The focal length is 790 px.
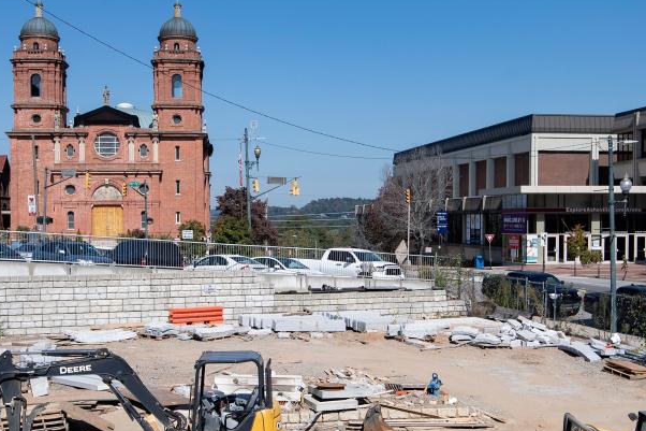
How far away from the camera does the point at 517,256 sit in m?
55.9

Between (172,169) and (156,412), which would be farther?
(172,169)

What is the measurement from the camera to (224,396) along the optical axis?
11.5 meters

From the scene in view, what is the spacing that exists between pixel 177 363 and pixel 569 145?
46.1 m

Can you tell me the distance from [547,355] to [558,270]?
31.1 metres

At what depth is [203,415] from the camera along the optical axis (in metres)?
11.1

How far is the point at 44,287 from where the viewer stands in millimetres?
26540

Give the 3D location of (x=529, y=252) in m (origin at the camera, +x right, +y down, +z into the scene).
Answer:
(14.68, 2.62, 56.18)

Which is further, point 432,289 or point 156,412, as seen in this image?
point 432,289

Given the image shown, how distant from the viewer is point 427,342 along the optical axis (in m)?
25.3

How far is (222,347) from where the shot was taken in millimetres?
24224

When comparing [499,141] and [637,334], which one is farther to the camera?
[499,141]

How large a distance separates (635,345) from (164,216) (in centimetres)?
4647

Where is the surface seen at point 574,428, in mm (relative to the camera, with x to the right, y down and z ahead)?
(3109, 2625, 9636)

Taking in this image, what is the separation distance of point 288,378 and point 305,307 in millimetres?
12008

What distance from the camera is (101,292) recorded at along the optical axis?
89.7 feet

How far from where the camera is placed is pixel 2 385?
11008mm

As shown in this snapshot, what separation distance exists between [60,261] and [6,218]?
178 feet

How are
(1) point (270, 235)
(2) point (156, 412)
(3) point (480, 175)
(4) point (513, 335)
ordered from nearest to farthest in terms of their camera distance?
(2) point (156, 412), (4) point (513, 335), (1) point (270, 235), (3) point (480, 175)

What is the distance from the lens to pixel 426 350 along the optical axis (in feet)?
79.0

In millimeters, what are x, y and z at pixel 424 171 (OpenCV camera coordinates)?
(8375, -3602, 65586)

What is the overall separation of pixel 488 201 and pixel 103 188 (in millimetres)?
31130

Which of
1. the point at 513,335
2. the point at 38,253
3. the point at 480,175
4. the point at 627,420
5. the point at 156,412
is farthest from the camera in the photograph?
the point at 480,175
